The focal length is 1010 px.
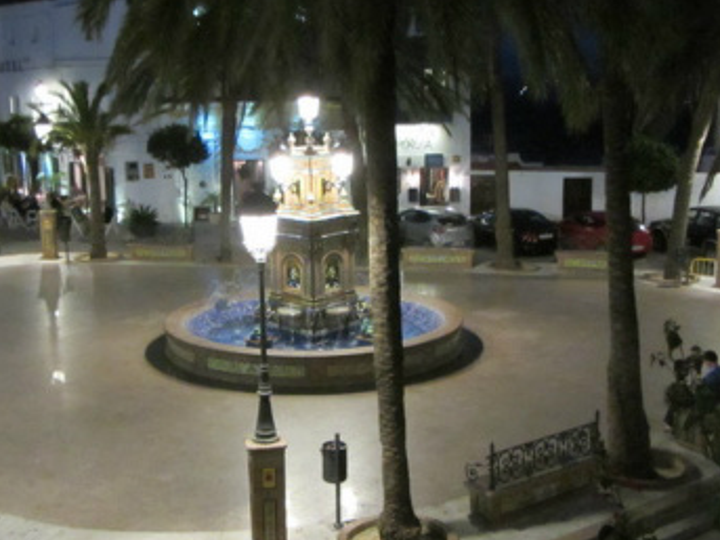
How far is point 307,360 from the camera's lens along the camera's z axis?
1465 cm

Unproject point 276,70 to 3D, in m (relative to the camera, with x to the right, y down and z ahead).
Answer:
(-0.93, -2.20, 11.10)

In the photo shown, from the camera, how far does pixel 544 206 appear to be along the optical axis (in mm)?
37474

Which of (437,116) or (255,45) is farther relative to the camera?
(437,116)

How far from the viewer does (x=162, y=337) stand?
58.8 ft

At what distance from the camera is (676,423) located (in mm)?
11982

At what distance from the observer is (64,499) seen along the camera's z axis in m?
10.8

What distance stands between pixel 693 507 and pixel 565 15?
207 inches

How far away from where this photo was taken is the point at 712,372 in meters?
12.4

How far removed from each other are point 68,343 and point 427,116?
1011 centimetres

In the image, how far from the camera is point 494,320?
19254 mm

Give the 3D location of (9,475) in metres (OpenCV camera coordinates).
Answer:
(-4.03, 2.36, 11.49)

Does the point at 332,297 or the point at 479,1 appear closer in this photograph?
the point at 479,1

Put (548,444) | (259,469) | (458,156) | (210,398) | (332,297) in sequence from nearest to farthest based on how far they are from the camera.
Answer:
(259,469) < (548,444) < (210,398) < (332,297) < (458,156)

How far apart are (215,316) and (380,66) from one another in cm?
1032

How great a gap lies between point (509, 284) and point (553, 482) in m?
12.7

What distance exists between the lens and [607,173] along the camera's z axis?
10.7 m

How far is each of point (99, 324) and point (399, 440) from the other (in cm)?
1105

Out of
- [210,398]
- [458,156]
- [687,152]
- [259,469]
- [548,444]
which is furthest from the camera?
[458,156]

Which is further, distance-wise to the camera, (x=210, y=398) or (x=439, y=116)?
(x=439, y=116)

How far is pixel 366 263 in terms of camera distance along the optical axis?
80.1 ft

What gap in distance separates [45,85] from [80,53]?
7.86 ft

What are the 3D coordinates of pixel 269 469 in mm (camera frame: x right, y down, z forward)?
(-804, 1771, 8976)
